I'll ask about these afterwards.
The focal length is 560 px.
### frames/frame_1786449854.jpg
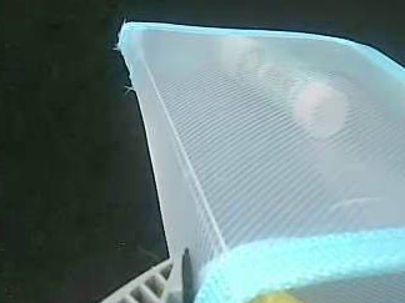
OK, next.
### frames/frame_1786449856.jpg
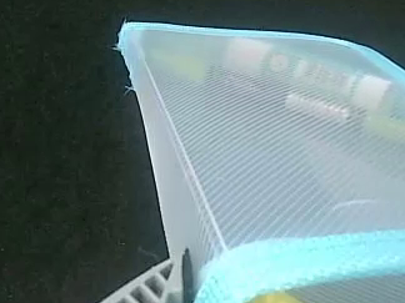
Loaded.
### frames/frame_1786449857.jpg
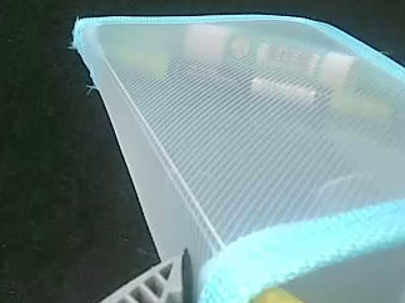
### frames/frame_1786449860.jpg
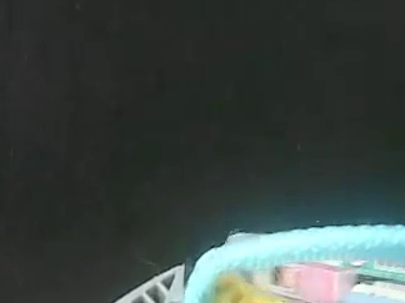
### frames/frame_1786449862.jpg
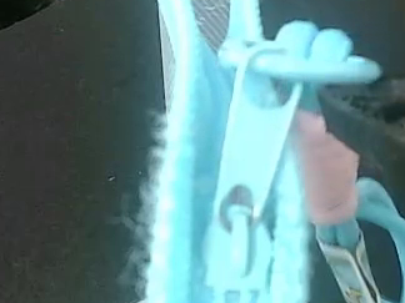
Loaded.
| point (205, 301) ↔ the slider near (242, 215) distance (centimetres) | 1.5 |
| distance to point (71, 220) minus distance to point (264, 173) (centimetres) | 30.8 |
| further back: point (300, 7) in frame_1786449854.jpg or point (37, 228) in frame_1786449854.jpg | point (300, 7) in frame_1786449854.jpg |
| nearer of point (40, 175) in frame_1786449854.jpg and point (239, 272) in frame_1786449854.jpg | point (239, 272) in frame_1786449854.jpg |
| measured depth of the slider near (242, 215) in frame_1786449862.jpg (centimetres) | 9.0 |
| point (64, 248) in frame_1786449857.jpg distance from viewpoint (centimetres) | 29.3 |
